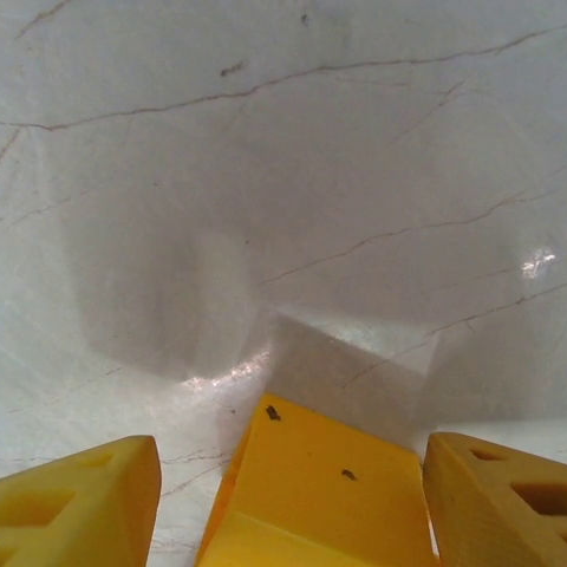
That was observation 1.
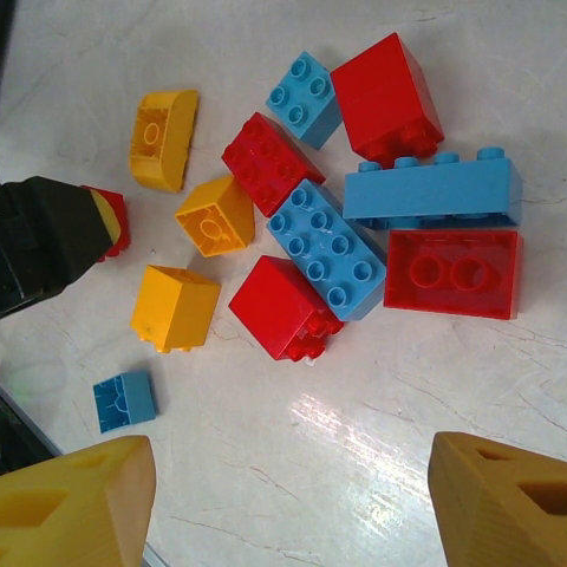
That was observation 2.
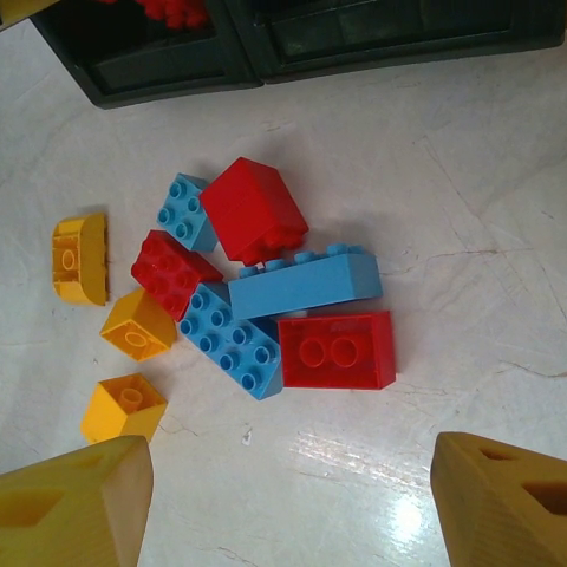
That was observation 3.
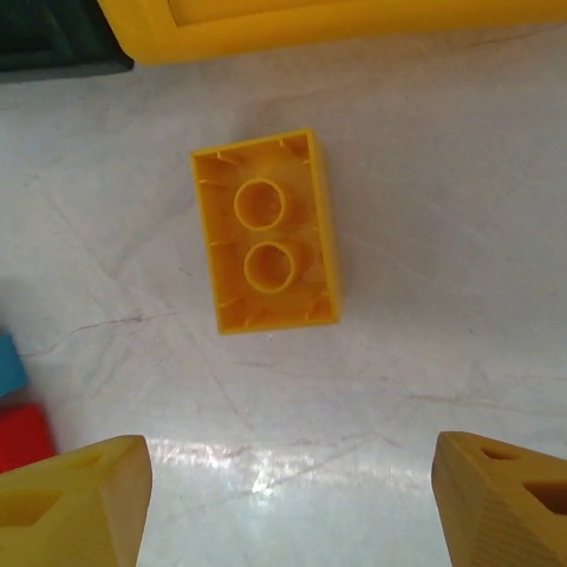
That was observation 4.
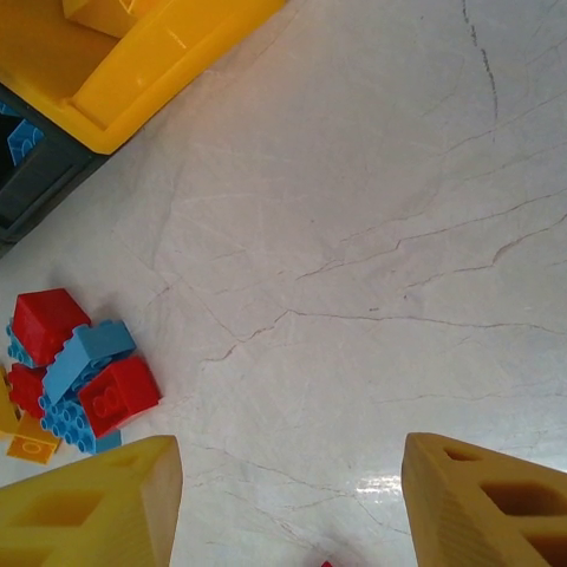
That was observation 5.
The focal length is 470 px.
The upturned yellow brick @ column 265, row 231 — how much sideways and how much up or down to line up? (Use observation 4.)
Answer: left by 6mm; up by 34mm
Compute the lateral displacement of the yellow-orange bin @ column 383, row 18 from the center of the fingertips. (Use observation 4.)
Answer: right by 19mm
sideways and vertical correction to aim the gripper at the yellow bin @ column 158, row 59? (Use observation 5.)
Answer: left by 53mm; up by 72mm
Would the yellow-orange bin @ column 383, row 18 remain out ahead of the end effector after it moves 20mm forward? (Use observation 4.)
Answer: yep
